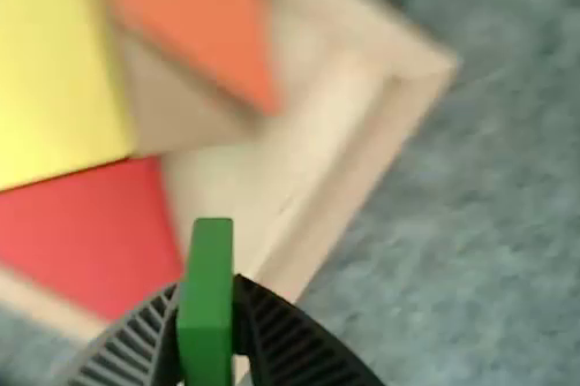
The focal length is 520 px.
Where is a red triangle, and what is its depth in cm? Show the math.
Pixel: (59, 227)
Edge pixels: (36, 184), (66, 300)
Size in pixels = sqrt((66 - 36)^2 + (300 - 184)^2) = 120 px
Actual size: about 3.5 cm
Distance = focal length * actual size / size in pixels = 520 * 3.5 / 120 = 15.2 cm
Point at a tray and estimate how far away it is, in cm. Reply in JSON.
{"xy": [406, 58], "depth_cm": 13.5}
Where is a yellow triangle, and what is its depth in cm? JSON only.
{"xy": [24, 99], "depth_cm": 13.7}
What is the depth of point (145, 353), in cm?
9.6
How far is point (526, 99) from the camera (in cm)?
14.7
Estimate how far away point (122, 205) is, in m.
0.145
